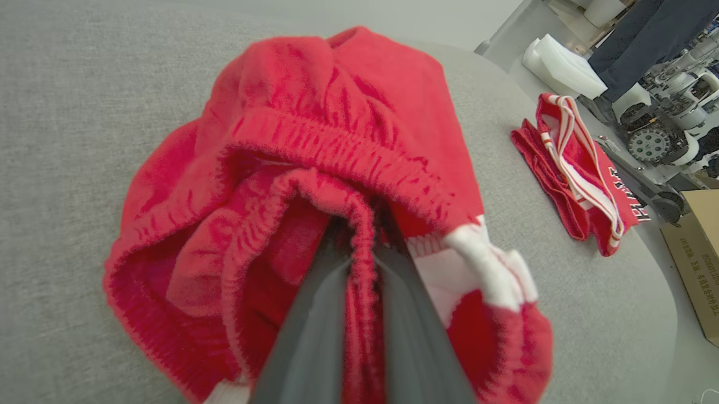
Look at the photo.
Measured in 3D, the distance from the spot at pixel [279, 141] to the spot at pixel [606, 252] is 344mm.
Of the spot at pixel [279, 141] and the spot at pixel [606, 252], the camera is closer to the spot at pixel [279, 141].
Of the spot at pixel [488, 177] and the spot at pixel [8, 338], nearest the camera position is the spot at pixel [8, 338].
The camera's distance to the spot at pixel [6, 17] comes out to 156mm.
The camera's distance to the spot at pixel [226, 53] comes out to 216mm.
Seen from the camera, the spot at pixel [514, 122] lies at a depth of 392mm.
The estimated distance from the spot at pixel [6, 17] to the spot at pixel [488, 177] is 351mm.
